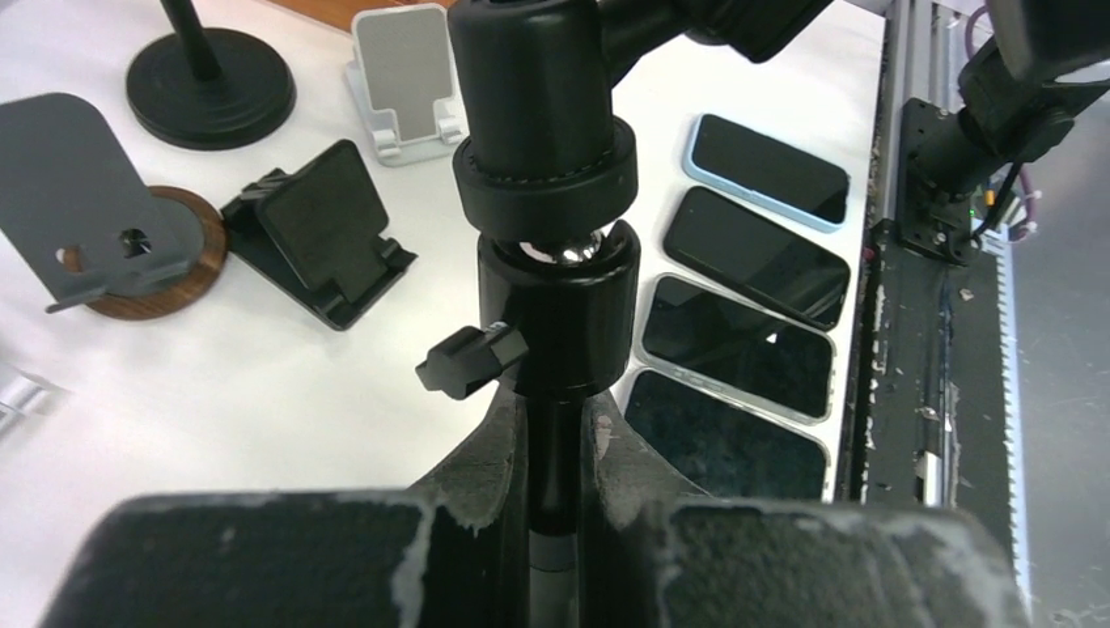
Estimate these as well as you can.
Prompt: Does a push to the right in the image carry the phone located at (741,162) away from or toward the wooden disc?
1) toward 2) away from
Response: 2

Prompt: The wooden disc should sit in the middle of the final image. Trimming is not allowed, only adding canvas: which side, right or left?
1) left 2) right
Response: 1

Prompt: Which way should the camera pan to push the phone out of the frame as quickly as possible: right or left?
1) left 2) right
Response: 1

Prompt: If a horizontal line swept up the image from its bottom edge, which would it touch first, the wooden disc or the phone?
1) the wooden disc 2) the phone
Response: 1

